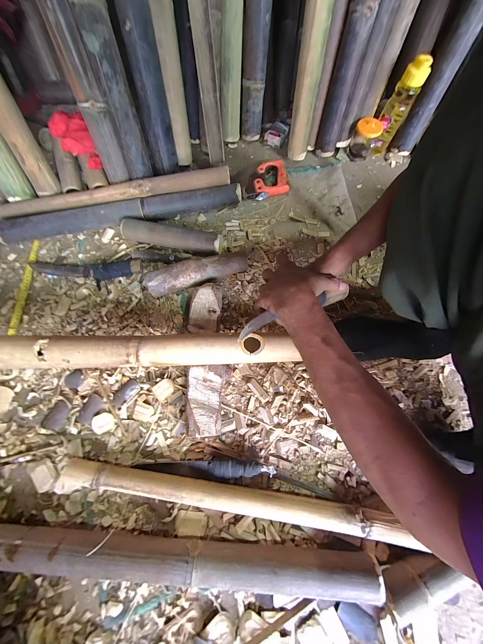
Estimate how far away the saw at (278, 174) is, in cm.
68.6
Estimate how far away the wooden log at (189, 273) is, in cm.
53.4
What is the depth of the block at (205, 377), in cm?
47.5
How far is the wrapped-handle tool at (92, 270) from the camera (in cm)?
55.7
